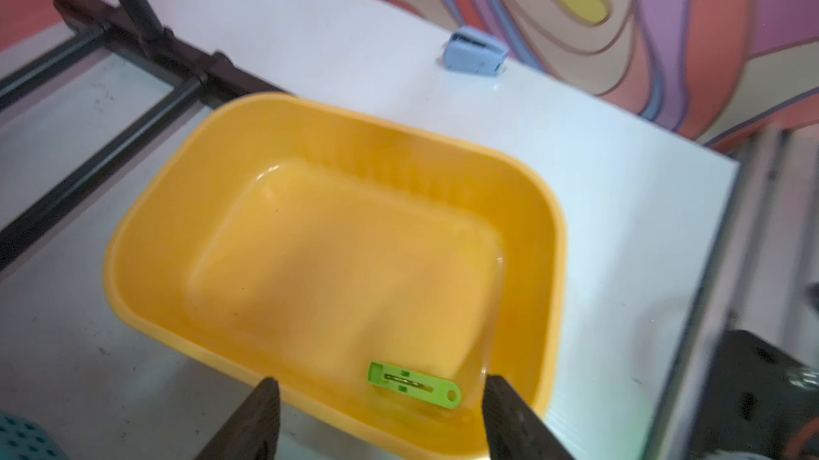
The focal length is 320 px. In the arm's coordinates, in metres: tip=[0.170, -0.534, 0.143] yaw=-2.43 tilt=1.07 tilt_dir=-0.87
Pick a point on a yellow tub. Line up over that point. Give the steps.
Yellow tub: at (151, 250)
Spot straight below the gripper: (380, 415)
Gap right in the image: about -0.140 m
Gap up in the image: about 0.084 m
Image right, in the arm's axes = (cos(yaw), sin(yaw)) = (cos(-2.43), sin(-2.43)) = (-0.757, -0.653)
Image up, in the arm's axes = (-sin(yaw), cos(yaw)) = (0.653, -0.757)
Move = gap right * image right + gap up * image up = -0.140 * (-0.757, -0.653) + 0.084 * (0.653, -0.757) = (0.161, 0.028) m
Target = tip + move = (0.170, -0.534) + (0.161, 0.028) = (0.331, -0.506) m
Length of the move = sqrt(0.161^2 + 0.028^2) = 0.163 m
Lined up already (within 0.02 m)? 0.163 >= 0.02, so no
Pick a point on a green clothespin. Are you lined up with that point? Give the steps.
Green clothespin: at (413, 385)
Spot straight below the gripper: (380, 415)
Gap right in the image: about 0.019 m
Gap up in the image: about 0.017 m
Image right, in the arm's axes = (cos(yaw), sin(yaw)) = (cos(-2.43), sin(-2.43)) = (-0.757, -0.653)
Image up, in the arm's axes = (-sin(yaw), cos(yaw)) = (0.653, -0.757)
Move = gap right * image right + gap up * image up = 0.019 * (-0.757, -0.653) + 0.017 * (0.653, -0.757) = (-0.003, -0.025) m
Target = tip + move = (0.170, -0.534) + (-0.003, -0.025) = (0.167, -0.559) m
Length of the move = sqrt((-0.003)^2 + (-0.025)^2) = 0.025 m
Lined up (within 0.02 m)? 0.025 >= 0.02, so no
